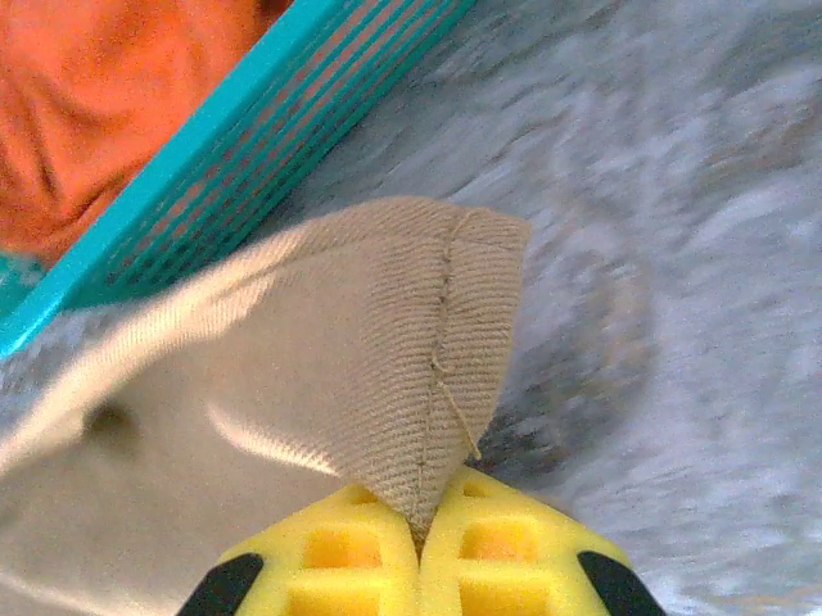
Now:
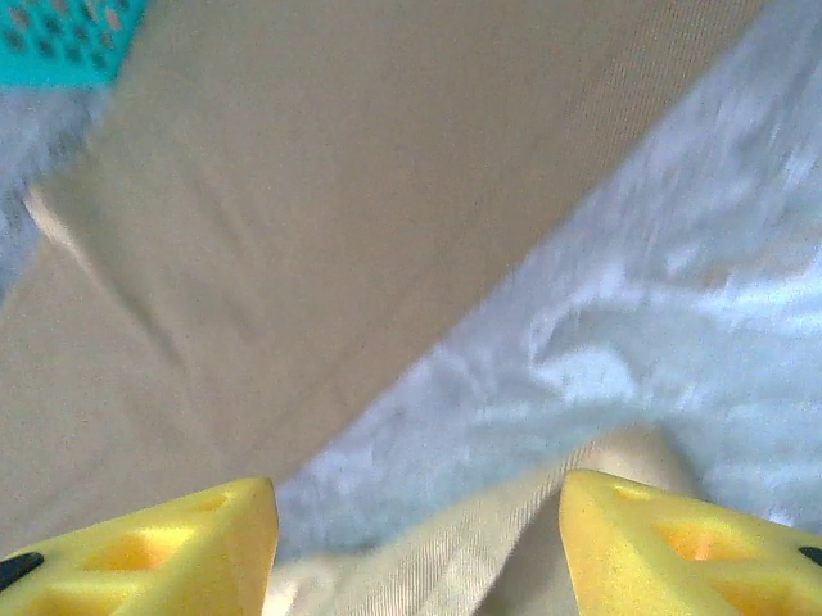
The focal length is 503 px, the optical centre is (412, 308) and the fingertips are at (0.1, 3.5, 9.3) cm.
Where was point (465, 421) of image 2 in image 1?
out of view
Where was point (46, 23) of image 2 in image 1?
[145, 262]
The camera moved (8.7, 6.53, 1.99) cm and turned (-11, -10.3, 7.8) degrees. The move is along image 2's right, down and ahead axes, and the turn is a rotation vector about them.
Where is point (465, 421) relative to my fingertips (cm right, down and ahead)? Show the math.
Same point in image 1: out of view, so can't triangulate
Depth ~ 20.0 cm
Right of the camera = (x - centre x) * depth / focal length = (465 - 412) * 20.0 / 503 = 2.1 cm
Down from the camera = (y - centre y) * depth / focal length = (421 - 308) * 20.0 / 503 = 4.5 cm
Offset = (right, down, depth) - fingertips = (2.1, 4.5, 20.0) - (0.1, 3.5, 9.3) = (2.0, 1.0, 10.7) cm
Between the fingers? no
